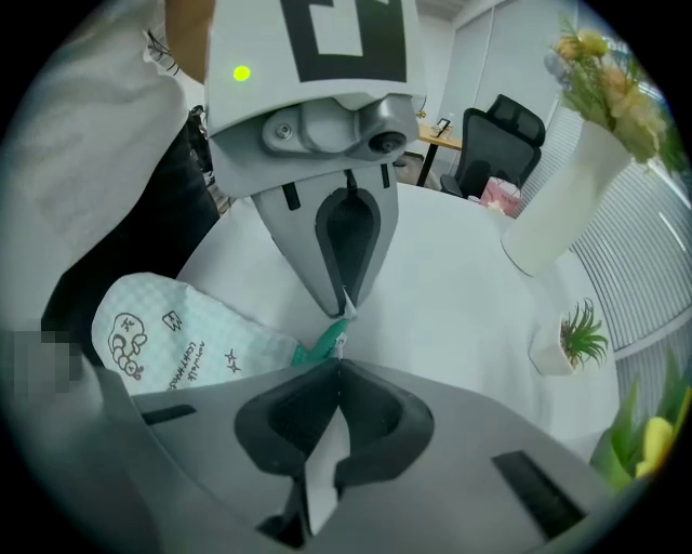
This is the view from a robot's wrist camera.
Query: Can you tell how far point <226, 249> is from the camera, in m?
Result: 0.179
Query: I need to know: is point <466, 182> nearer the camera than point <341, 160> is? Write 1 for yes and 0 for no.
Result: 0
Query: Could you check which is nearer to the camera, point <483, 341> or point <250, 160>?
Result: point <250, 160>
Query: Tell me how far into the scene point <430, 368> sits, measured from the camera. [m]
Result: 0.118
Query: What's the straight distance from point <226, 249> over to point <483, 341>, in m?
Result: 0.309
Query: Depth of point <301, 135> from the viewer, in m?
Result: 0.063
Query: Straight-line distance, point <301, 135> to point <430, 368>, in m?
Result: 0.182
